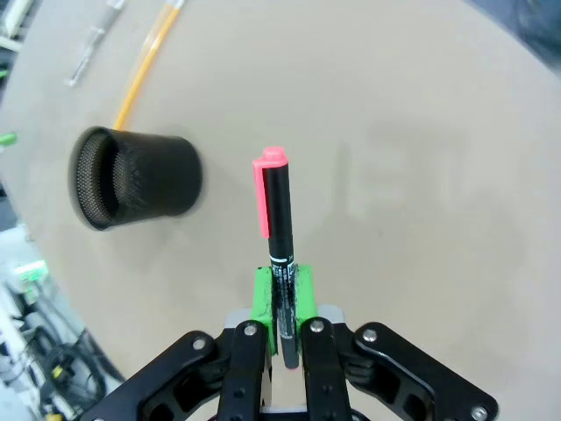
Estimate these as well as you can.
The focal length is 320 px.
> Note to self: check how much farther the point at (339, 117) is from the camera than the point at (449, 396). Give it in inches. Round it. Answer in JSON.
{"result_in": 7}
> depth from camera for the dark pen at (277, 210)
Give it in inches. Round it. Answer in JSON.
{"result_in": 5}
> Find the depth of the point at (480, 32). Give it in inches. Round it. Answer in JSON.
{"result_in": 8}
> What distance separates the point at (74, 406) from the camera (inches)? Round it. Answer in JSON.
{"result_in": 25}
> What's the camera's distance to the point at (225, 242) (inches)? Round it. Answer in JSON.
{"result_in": 12}
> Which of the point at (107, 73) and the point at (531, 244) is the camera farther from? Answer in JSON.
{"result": "point at (107, 73)"}
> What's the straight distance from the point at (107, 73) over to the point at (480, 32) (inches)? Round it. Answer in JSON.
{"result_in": 16}
